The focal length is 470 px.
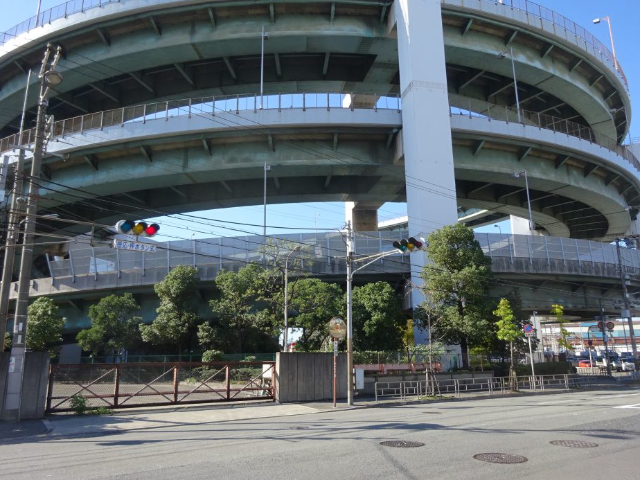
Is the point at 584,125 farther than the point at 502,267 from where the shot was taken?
Yes

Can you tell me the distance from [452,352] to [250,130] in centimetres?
2046

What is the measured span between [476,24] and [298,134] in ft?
56.7

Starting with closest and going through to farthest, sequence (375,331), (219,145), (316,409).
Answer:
(316,409) → (375,331) → (219,145)

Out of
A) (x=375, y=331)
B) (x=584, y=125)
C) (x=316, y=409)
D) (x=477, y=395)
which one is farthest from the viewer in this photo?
(x=584, y=125)

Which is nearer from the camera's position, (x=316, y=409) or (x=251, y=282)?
(x=316, y=409)

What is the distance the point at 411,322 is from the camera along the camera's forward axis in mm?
31091

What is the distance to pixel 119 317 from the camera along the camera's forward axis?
35.1 metres

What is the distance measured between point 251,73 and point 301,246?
18.2m

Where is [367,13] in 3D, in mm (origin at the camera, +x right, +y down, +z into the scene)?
(3741, -17838, 36528)

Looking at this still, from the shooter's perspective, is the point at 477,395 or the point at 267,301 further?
the point at 267,301

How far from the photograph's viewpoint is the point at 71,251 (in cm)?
3744

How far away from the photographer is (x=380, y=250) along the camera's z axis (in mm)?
36719

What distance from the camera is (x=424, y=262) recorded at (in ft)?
102

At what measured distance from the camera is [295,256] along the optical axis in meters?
32.9

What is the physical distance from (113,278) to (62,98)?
17917 mm

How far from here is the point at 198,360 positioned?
3425cm

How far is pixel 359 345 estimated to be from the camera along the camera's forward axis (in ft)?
98.3

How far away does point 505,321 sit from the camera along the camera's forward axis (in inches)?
1063

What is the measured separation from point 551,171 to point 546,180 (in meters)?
0.96

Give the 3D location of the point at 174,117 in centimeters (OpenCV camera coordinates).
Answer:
(-1016, -859, 3280)

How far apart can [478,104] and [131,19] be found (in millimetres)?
31321

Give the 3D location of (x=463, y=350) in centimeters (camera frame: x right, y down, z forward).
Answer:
(943, 727, 3056)
